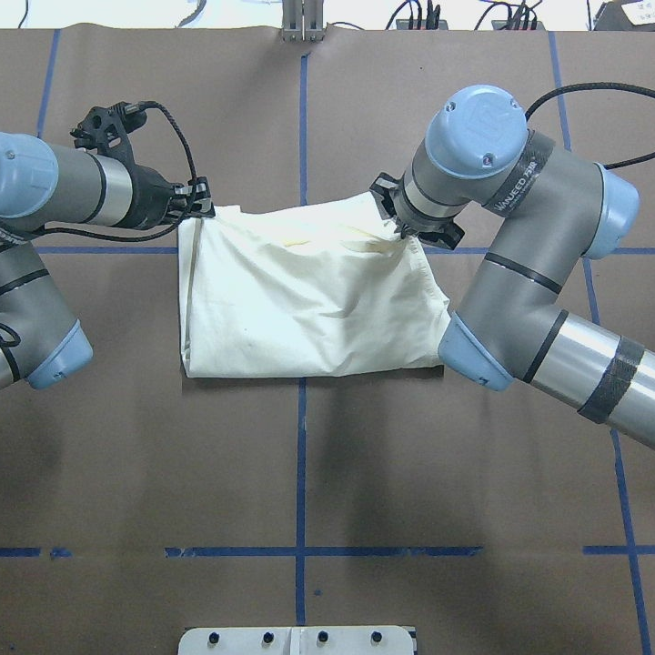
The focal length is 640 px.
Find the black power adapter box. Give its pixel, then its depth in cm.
(612, 15), 112.2 cm
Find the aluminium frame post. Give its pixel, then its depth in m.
(302, 20), 0.992 m
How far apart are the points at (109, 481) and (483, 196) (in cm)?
55.5
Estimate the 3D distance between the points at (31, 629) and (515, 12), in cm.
120.3
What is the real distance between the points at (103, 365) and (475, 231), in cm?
54.4
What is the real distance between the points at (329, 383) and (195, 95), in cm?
50.6
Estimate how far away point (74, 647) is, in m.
0.71
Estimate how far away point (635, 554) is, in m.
0.76
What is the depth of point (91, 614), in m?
0.73
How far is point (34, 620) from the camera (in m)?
0.73
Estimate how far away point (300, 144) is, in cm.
96.3
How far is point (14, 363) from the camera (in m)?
0.64
